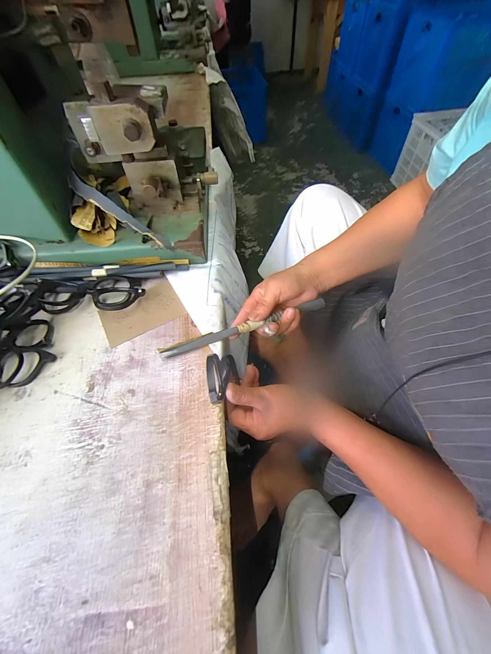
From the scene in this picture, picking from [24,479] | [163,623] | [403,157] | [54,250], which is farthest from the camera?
[403,157]

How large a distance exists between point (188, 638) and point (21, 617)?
4.96 inches

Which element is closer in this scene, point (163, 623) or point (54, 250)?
point (163, 623)

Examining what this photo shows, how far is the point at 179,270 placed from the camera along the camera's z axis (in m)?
0.40

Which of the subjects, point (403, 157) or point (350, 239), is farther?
point (403, 157)

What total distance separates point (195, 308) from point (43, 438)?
21.4 cm

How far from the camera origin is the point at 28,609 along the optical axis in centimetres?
19.6

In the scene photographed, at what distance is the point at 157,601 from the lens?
0.20m

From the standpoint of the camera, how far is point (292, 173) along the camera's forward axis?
2149mm

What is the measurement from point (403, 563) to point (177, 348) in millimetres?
304

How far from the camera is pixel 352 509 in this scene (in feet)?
1.03

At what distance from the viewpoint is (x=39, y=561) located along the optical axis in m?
0.21

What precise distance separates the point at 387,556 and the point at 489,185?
0.32 metres

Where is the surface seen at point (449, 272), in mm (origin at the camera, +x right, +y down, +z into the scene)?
(150, -40, 194)

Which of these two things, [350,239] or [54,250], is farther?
[54,250]

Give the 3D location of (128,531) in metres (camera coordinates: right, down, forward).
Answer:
(-0.098, 0.172, 0.221)

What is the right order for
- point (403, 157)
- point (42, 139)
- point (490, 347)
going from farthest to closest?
point (403, 157) → point (42, 139) → point (490, 347)

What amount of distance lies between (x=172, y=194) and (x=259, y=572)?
882mm

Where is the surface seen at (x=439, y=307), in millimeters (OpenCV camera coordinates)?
(147, -15, 198)

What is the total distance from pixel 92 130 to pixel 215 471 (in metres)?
0.40

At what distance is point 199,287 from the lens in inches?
14.92

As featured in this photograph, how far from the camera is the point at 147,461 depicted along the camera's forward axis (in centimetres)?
25.2

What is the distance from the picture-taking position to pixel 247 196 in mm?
1962
